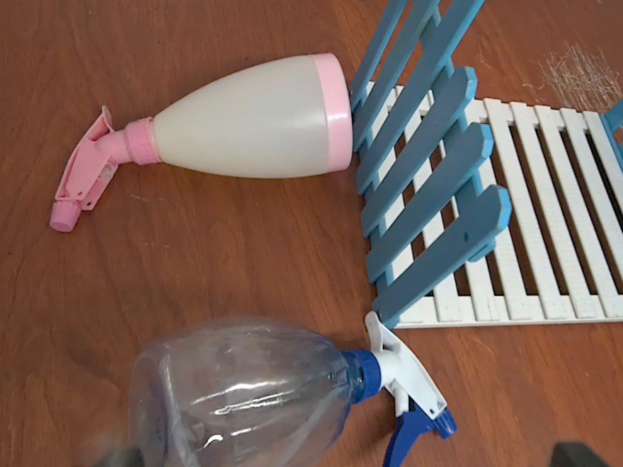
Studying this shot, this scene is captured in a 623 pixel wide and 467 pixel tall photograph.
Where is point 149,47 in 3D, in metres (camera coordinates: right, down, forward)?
(-0.136, -0.149, 0.409)

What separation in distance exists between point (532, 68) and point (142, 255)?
457 millimetres

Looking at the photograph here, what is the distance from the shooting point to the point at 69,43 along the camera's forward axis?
0.39m

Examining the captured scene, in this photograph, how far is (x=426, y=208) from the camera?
0.28m

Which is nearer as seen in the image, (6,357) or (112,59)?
(6,357)

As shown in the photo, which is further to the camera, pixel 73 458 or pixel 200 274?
pixel 200 274

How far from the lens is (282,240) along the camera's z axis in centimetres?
36.5

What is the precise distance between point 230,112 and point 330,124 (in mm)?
69

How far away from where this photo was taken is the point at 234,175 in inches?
14.87

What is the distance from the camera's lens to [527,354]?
1.224ft

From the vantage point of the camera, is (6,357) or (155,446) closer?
(155,446)

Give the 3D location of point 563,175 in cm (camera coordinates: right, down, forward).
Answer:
(24.5, -5.3, 44.1)

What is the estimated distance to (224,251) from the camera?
35.2cm

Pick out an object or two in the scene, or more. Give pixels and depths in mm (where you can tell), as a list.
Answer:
- clear bottle (243,400)
- spray bottle (250,117): 323 mm

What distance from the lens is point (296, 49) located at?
44.7 centimetres

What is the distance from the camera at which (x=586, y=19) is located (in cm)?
59.0

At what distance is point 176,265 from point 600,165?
420 millimetres

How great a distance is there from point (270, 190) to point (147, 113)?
0.11m
